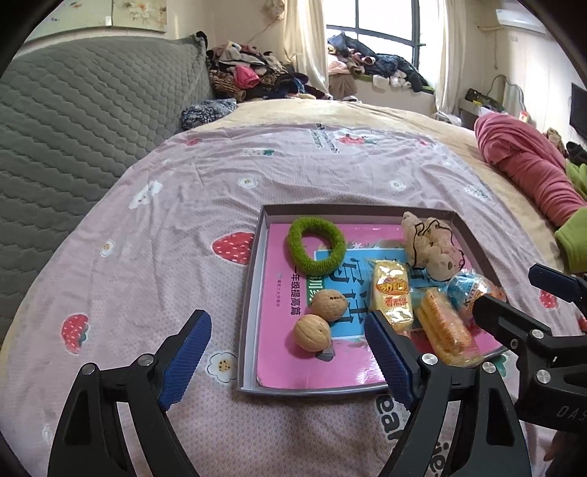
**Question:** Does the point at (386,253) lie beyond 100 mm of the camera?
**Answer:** yes

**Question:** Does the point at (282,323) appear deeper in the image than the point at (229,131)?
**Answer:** no

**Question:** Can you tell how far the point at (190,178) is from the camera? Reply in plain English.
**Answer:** I'd estimate 417 mm.

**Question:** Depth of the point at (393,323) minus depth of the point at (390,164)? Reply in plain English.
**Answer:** Approximately -258 mm.

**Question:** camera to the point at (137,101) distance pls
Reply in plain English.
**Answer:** Estimated at 552 mm.

